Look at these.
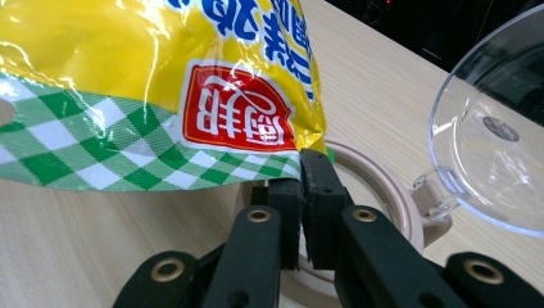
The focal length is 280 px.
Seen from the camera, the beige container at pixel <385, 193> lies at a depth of 13.0 centimetres.
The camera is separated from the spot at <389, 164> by 28.0 centimetres.
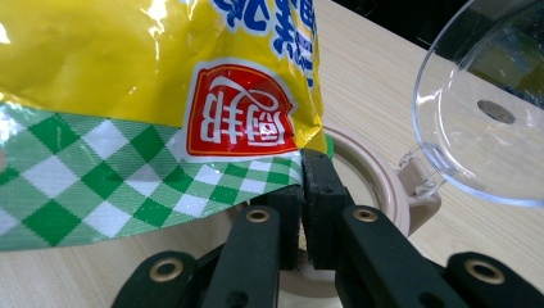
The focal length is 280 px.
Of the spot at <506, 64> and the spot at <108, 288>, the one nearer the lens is the spot at <506, 64>.
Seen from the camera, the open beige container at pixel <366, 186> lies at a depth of 12.8 centimetres.
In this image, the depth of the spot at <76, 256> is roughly 16.2 centimetres.
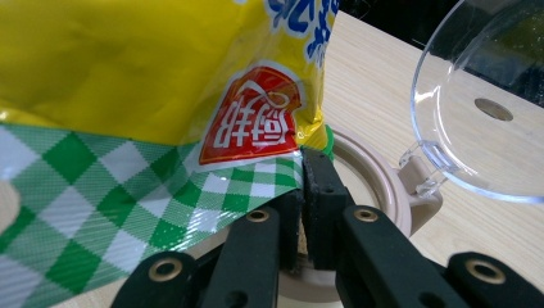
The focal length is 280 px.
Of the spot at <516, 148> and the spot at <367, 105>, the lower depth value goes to the spot at <516, 148>.
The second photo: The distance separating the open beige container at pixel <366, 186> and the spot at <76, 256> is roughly 16.8 centimetres.
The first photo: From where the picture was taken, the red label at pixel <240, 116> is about 8.6 centimetres away.
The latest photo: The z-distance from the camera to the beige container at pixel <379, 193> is 11.8 centimetres.
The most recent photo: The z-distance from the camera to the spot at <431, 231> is 21.9 centimetres.
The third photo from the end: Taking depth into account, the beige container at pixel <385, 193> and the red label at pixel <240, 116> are 8.3 centimetres apart.
